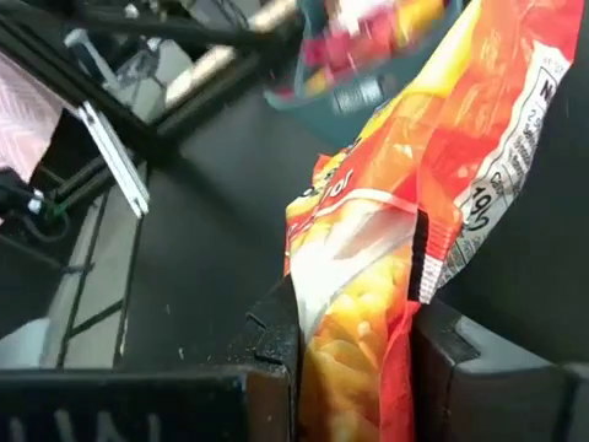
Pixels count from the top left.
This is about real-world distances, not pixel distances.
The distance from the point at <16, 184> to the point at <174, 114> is 0.262 m.
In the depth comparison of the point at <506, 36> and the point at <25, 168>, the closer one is the point at <506, 36>.
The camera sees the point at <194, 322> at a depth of 0.332 m.
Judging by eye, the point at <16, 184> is 0.599 m from the camera.
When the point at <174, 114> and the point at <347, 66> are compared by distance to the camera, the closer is the point at <347, 66>.
